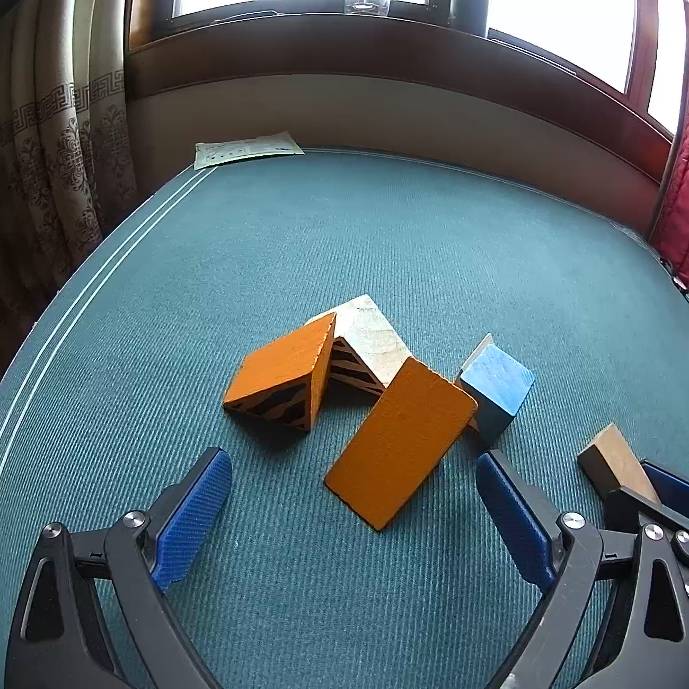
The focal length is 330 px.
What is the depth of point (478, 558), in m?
0.103
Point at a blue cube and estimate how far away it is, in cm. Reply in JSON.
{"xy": [500, 383], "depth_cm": 12.4}
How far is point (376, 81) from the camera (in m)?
0.365
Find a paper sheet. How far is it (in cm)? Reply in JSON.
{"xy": [279, 144], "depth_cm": 38.3}
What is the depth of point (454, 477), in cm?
12.6
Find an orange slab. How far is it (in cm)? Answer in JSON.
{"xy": [414, 422], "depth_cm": 10.8}
